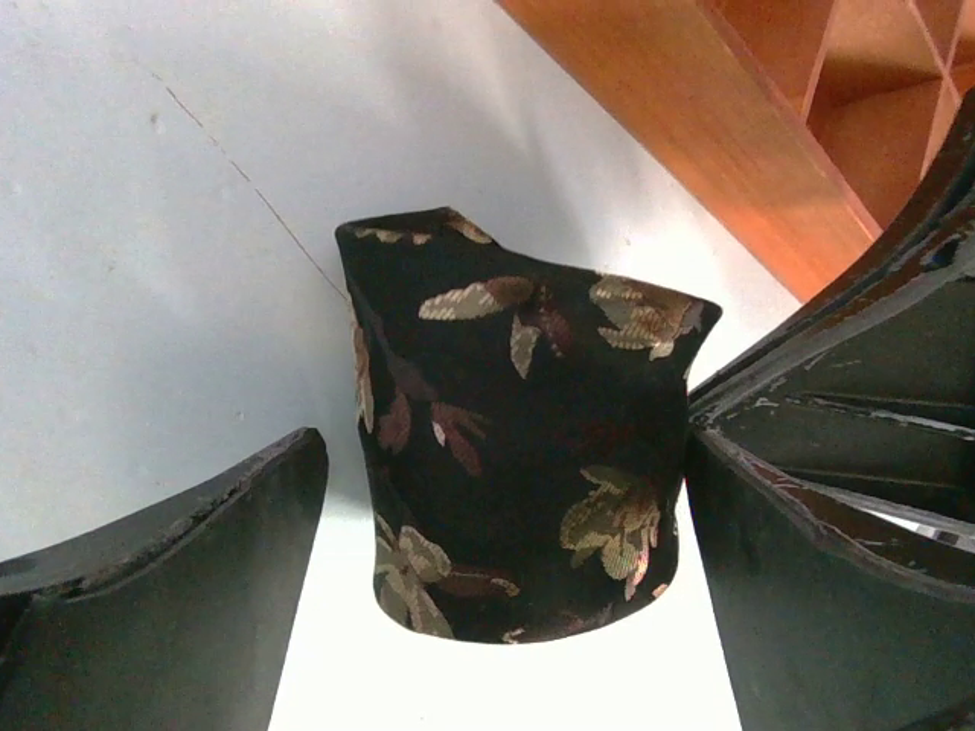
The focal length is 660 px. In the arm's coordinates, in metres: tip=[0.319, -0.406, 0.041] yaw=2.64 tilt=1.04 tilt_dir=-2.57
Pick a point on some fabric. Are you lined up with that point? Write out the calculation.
Fabric: pixel (526, 354)
Going straight down, the gripper lands at: (499, 444)
Gap right in the picture: about -0.014 m (measured in the arm's xy plane; from this camera angle, the point appears right of the landing spot)
Gap up in the picture: about 0.021 m
Picture right, in the arm's axes = (cos(yaw), sin(yaw)) = (cos(2.64), sin(2.64)) = (-0.877, 0.481)
Picture up, in the arm's axes = (-sin(yaw), cos(yaw)) = (-0.481, -0.877)
Move = gap right * picture right + gap up * picture up = -0.014 * (-0.877, 0.481) + 0.021 * (-0.481, -0.877) = (0.002, -0.025) m
Goal = tip + move = (0.319, -0.406) + (0.002, -0.025) = (0.321, -0.431) m
Distance to move = sqrt(0.002^2 + (-0.025)^2) = 0.025 m
Lined up (within 0.02 m)? 0.025 >= 0.02, so no
